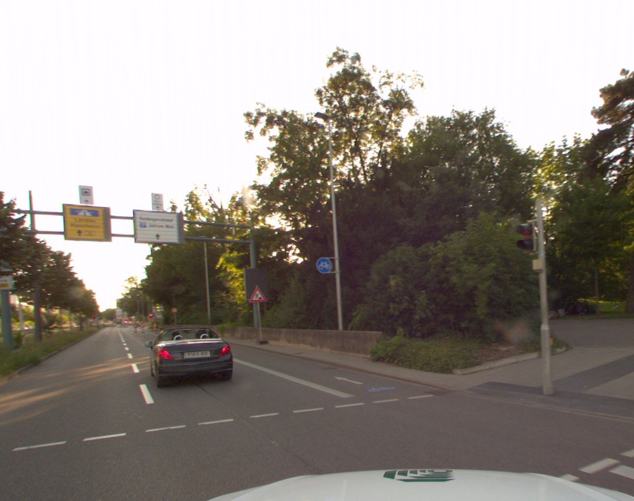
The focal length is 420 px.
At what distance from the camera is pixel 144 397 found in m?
9.83

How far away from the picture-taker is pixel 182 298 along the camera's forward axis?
5873cm

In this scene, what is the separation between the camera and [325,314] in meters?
18.9

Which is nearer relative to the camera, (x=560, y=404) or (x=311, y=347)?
(x=560, y=404)

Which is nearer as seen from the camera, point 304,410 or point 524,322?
point 304,410

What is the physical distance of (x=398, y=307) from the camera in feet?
41.2

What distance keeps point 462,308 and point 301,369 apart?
524cm

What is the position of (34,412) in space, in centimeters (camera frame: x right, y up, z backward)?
(-508, -303, -890)

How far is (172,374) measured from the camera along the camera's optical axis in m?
10.1

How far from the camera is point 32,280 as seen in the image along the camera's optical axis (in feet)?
91.0

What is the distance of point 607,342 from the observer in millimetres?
12827

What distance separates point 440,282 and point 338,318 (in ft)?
21.8

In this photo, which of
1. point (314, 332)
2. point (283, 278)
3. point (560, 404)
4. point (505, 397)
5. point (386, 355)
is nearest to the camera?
point (560, 404)

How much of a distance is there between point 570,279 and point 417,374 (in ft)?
118

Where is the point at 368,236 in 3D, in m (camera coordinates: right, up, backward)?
(2.30, 0.57, -17.99)

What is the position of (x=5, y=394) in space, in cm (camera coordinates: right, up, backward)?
(-707, -343, -1147)

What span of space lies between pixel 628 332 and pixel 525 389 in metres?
11.5

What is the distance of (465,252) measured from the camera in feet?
42.5

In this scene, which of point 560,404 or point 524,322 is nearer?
point 560,404

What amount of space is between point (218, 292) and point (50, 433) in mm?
36413

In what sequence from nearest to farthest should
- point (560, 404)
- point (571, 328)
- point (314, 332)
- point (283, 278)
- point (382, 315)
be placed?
point (560, 404)
point (382, 315)
point (314, 332)
point (571, 328)
point (283, 278)

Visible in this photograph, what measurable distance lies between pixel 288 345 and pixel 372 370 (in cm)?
924

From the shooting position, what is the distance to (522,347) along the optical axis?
422 inches
